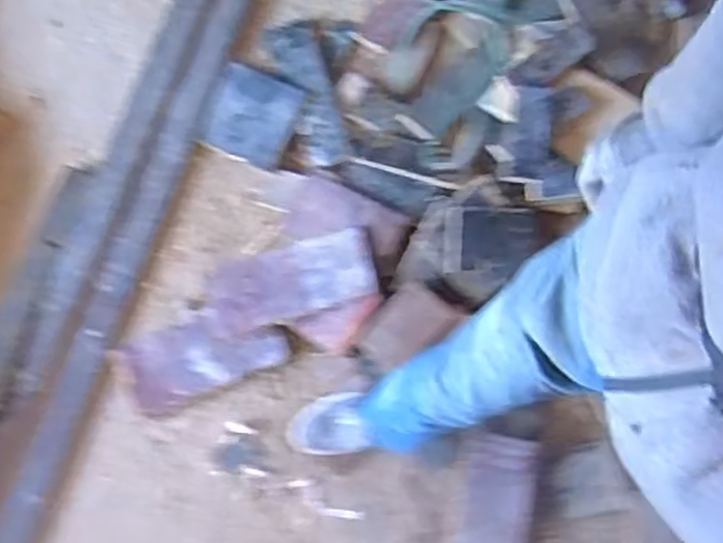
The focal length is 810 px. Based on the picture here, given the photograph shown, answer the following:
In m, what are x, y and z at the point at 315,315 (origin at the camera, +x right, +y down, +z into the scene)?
(-0.086, 0.081, 1.504)

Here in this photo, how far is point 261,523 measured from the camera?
148.7cm

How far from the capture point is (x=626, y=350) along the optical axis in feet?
1.913

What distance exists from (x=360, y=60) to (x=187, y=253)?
53.7 cm

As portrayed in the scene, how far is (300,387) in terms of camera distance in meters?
1.522

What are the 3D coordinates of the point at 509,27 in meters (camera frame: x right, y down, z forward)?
(0.289, -0.477, 1.599)

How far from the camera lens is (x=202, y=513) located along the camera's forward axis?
1499mm

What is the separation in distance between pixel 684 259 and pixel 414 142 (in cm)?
105.2

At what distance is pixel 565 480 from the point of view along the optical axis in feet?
4.725

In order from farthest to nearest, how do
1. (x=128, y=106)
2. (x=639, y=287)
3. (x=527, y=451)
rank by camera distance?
1. (x=128, y=106)
2. (x=527, y=451)
3. (x=639, y=287)

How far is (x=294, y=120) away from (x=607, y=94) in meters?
0.598

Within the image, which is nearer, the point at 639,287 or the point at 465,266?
the point at 639,287

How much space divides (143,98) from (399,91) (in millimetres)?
523

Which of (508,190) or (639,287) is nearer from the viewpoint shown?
(639,287)

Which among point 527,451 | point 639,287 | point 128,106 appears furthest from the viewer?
point 128,106

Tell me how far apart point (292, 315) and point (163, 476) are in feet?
1.292

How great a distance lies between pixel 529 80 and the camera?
1.556m

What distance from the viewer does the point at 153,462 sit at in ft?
5.015

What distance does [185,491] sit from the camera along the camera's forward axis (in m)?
1.512

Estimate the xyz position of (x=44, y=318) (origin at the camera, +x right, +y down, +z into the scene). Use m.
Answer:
(-0.608, 0.090, 1.546)

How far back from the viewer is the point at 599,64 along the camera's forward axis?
1.562 m

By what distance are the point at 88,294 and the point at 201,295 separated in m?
0.217

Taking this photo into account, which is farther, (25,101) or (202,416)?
(25,101)
